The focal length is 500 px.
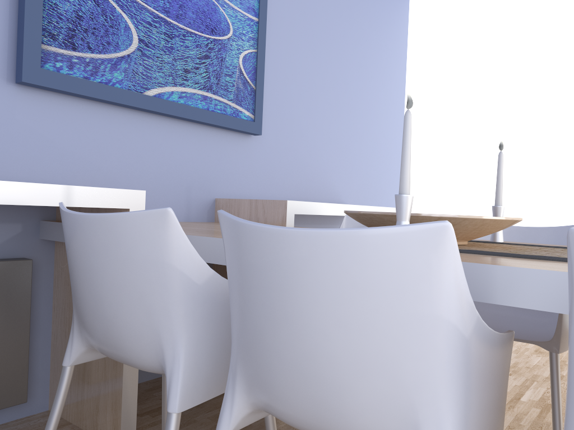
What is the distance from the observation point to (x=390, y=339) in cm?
70

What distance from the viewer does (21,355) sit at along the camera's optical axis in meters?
1.71

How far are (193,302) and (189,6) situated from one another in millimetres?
1655

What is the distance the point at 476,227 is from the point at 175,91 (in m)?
1.48

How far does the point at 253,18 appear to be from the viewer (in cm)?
259

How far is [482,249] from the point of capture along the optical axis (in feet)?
3.97

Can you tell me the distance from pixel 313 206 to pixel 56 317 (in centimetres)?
121

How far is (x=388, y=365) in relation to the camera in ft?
2.33

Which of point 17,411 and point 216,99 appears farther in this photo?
point 216,99

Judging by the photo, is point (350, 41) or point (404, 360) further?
point (350, 41)

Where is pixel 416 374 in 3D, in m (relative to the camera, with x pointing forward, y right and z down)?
(0.70, 0.18, 0.22)

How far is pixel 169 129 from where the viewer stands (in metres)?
2.27

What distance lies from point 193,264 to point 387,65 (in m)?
3.33

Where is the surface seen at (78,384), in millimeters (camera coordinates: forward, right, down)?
(1755, -735, 601)

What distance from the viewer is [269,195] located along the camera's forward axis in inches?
113

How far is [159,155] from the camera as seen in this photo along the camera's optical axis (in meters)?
2.24

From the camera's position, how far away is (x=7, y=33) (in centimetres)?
171

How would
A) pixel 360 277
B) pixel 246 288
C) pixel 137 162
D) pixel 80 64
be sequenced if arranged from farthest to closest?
pixel 137 162 > pixel 80 64 > pixel 246 288 > pixel 360 277

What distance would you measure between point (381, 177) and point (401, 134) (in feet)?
1.66

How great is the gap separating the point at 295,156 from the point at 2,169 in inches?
66.6

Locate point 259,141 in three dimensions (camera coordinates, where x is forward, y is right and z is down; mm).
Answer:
(2777, -152, -409)

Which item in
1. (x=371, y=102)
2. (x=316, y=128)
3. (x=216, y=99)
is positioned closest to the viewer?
(x=216, y=99)
